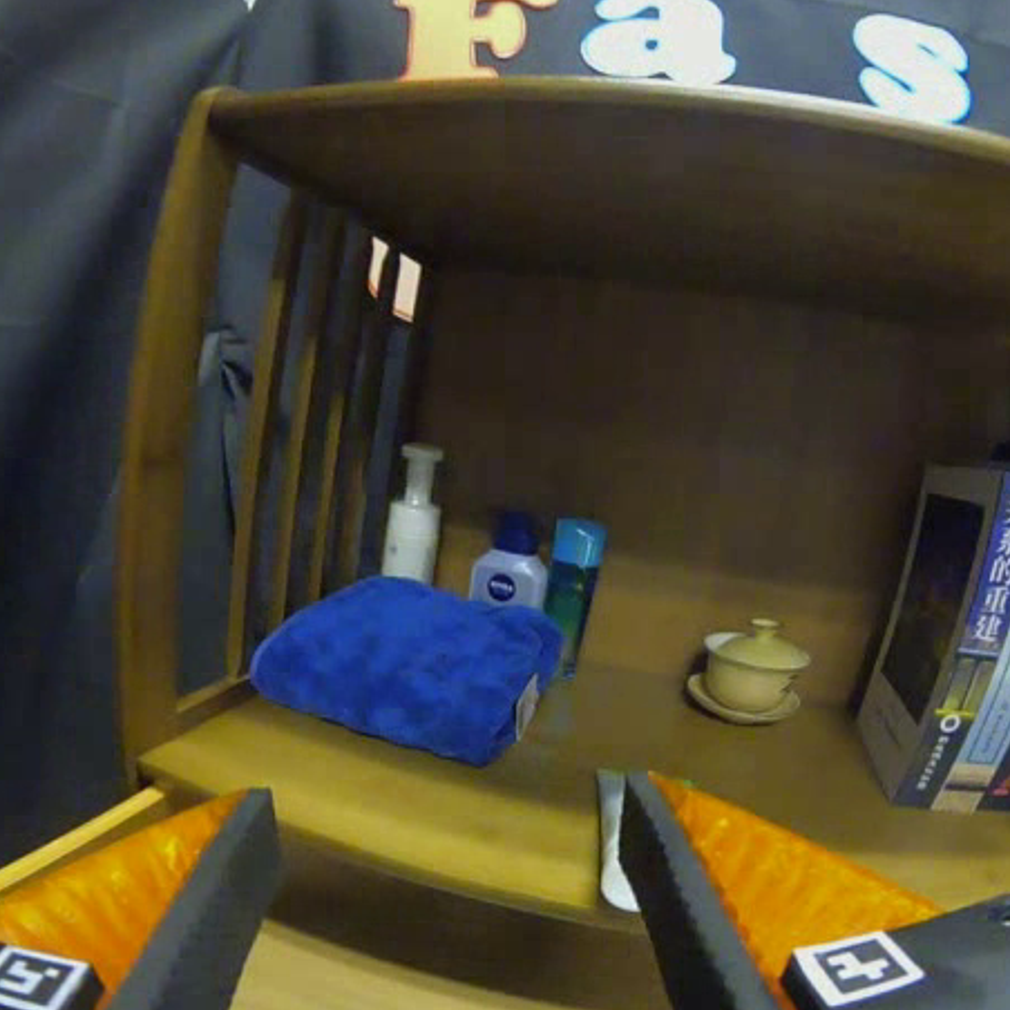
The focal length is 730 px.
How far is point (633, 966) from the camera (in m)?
0.347
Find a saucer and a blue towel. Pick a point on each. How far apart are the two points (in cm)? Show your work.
Saucer: at (696, 691), depth ≈ 54.5 cm
Blue towel: at (407, 662), depth ≈ 46.5 cm
Difference across the image ≈ 22.9 cm
Depth difference = 54.5 − 46.5 = 8.0 cm
Total distance = √(difference across the image² + depth difference²) = √(22.9² + 8.0²) = 24.3 cm
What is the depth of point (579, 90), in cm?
26.6
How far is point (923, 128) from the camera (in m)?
0.222
